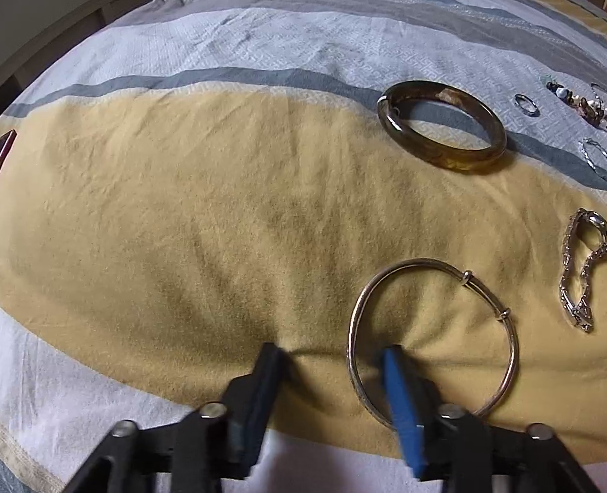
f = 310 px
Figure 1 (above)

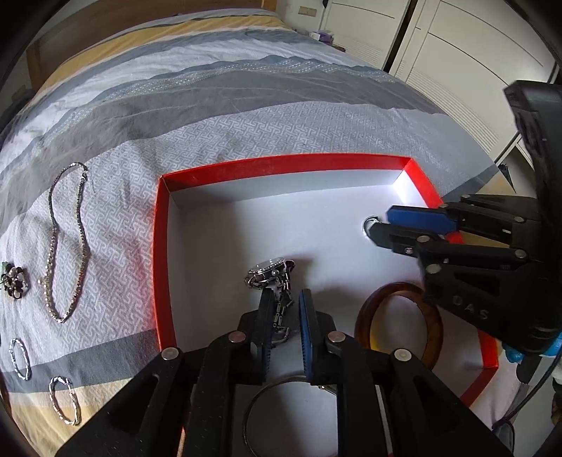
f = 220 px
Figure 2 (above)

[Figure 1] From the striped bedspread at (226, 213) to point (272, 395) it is 0.073 metres.
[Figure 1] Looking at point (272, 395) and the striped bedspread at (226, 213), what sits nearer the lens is point (272, 395).
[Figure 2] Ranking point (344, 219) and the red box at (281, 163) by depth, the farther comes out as point (344, 219).
